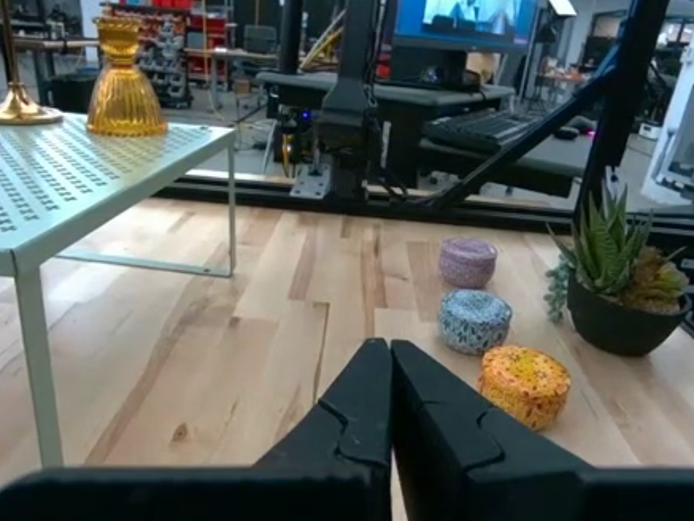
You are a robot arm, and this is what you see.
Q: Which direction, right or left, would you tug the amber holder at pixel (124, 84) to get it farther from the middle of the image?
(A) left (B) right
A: A
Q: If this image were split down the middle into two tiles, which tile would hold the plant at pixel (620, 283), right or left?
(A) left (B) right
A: B
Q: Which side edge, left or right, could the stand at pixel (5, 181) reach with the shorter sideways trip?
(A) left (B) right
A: A
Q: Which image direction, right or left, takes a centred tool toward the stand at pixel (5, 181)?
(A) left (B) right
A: A
